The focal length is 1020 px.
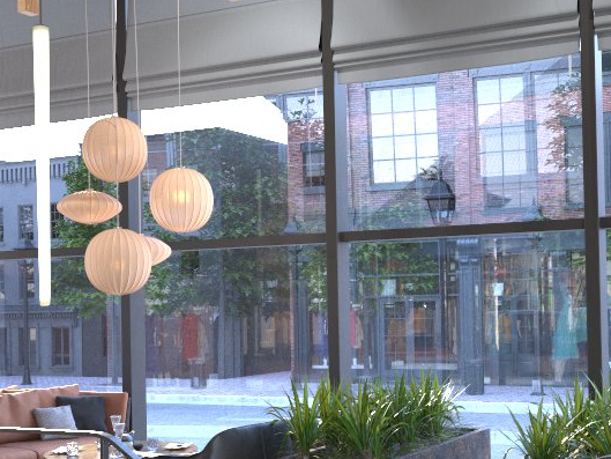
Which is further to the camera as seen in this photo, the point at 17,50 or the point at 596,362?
the point at 17,50

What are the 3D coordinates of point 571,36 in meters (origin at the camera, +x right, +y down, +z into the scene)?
(1.88, -1.36, 7.21)

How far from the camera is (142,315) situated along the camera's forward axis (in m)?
9.18

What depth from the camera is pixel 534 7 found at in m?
7.31

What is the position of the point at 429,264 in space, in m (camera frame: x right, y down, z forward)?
(2.93, 0.82, 24.15)

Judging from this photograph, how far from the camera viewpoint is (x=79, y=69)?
31.0 feet

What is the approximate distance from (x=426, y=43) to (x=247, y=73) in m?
1.59

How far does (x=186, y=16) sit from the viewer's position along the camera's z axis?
8921 millimetres

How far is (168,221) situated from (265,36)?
6.25ft

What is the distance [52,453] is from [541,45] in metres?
4.59

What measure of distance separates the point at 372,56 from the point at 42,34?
440 centimetres

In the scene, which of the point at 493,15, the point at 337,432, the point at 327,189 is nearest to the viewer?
the point at 337,432

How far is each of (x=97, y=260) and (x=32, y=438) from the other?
2118 mm

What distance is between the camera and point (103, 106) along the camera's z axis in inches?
368

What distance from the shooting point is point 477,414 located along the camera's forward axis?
19703 millimetres

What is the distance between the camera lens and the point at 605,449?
5274 millimetres

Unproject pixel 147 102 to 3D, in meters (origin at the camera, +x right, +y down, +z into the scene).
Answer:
(-1.37, -1.10, 9.11)

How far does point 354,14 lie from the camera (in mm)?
8087

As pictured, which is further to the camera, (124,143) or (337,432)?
(124,143)

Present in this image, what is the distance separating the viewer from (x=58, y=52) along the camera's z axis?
9621 millimetres

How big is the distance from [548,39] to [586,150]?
34.0 inches

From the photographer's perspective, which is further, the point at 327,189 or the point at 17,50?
the point at 17,50

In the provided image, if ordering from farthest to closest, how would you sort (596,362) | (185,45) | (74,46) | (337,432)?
(74,46)
(185,45)
(596,362)
(337,432)
